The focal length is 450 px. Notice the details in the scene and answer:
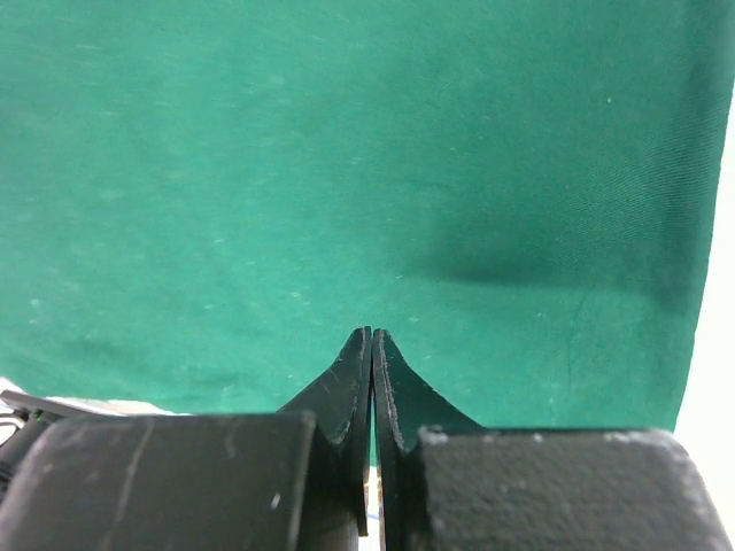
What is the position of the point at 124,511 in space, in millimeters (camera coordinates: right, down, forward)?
(-17, 15, 29)

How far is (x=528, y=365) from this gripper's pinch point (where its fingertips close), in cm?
6.5

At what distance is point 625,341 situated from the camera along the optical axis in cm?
14.6

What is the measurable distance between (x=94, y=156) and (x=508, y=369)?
18.8 centimetres

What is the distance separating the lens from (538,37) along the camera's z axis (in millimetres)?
99

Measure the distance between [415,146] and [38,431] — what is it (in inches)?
21.94

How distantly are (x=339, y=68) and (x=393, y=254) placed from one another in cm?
6.3

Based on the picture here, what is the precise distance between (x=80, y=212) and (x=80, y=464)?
22.5 centimetres

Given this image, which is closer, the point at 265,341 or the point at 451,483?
the point at 451,483

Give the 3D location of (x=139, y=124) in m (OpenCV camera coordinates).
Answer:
(-0.086, -0.057, 0.162)

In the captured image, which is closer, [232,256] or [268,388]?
[232,256]

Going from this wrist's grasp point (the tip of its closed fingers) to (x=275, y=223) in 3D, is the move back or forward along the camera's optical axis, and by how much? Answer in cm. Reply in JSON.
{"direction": "forward", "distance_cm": 2.1}

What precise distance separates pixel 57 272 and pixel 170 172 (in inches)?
5.95

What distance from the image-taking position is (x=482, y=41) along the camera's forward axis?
104 millimetres

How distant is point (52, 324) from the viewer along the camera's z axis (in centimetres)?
32.8

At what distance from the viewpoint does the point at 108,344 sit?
1.012ft

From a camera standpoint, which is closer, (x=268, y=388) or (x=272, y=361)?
(x=272, y=361)

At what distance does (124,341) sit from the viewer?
29.9 centimetres

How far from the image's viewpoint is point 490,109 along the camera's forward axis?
114 mm

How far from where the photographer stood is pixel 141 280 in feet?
0.78

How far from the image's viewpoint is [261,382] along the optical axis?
0.26 m

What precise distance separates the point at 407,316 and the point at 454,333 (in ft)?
0.06

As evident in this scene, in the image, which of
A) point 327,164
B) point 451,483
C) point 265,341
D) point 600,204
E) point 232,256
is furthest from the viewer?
point 265,341

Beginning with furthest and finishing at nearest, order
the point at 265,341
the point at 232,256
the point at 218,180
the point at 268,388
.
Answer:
the point at 268,388, the point at 265,341, the point at 232,256, the point at 218,180

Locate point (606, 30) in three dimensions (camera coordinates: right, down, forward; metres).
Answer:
(0.048, -0.053, 0.094)

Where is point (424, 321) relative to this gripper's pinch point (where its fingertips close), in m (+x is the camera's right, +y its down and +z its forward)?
(0.020, -0.003, 0.028)

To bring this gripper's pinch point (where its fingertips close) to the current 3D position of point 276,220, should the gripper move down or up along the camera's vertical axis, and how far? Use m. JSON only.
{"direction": "up", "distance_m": 0.041}
